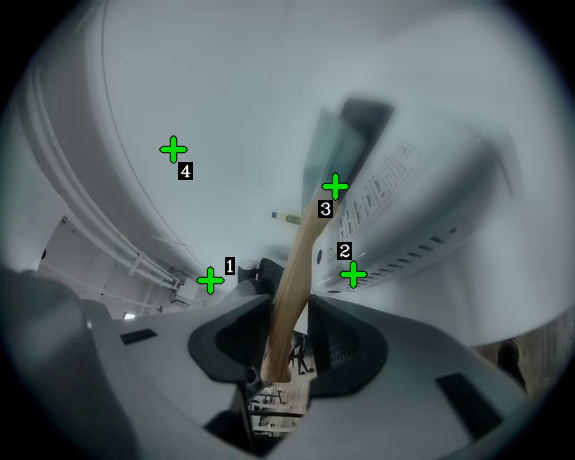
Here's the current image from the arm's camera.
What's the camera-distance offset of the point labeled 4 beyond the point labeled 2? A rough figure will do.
About 42cm further away.
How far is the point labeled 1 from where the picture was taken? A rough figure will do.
Around 319cm.
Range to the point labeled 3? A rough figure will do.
About 16cm from the camera.
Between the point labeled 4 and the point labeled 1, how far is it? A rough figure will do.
350cm
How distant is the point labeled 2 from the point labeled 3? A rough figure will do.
10cm or so.
